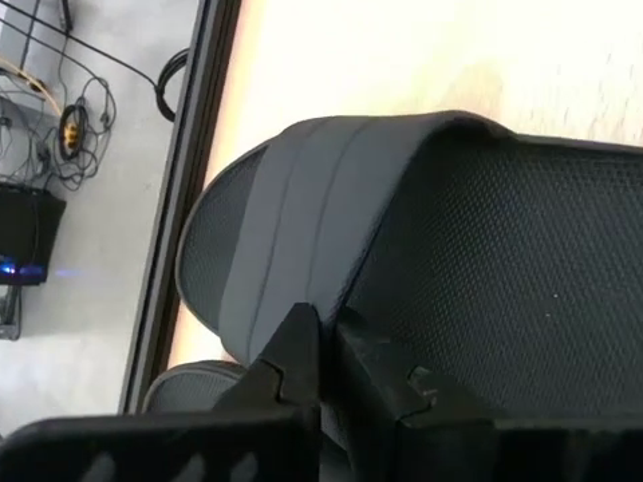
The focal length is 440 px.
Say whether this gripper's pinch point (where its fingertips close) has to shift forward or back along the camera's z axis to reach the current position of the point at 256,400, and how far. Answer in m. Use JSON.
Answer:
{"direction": "back", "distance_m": 0.050}

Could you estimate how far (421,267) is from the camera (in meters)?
0.140

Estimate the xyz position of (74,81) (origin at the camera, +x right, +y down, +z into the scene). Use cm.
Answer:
(-123.4, -80.0, 206.2)

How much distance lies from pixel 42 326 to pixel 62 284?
0.261 metres

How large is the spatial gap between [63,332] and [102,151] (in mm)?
836

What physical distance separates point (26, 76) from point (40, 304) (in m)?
1.201

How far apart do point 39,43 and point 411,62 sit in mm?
2762

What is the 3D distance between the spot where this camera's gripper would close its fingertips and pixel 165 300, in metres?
0.191

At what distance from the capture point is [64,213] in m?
1.965

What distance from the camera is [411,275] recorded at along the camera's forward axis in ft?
0.458

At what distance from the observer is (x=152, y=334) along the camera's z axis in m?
0.266

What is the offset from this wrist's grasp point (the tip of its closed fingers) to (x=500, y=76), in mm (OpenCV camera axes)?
(62, -78, 49)

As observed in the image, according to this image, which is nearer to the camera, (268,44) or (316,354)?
(316,354)

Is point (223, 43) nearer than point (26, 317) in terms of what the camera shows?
Yes

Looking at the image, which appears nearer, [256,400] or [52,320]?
[256,400]

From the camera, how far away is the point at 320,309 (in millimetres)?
101

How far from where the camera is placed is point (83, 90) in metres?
2.004

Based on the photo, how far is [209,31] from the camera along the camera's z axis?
0.282 metres

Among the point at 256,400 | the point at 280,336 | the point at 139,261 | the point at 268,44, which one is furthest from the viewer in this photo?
the point at 139,261

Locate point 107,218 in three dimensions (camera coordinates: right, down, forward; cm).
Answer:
(-91.4, -9.4, 178.0)

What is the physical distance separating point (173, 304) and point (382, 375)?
0.229 m

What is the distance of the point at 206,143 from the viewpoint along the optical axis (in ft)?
0.924

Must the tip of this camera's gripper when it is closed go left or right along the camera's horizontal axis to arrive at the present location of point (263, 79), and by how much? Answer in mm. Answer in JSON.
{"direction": "left", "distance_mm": 36}

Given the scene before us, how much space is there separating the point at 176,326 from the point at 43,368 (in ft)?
6.972

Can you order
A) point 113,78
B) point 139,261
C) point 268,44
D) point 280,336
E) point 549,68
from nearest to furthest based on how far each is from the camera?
point 280,336 < point 549,68 < point 268,44 < point 139,261 < point 113,78

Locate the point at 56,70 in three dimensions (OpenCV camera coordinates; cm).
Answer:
(-139.6, -90.2, 217.1)

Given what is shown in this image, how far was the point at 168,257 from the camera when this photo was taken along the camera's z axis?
0.879ft
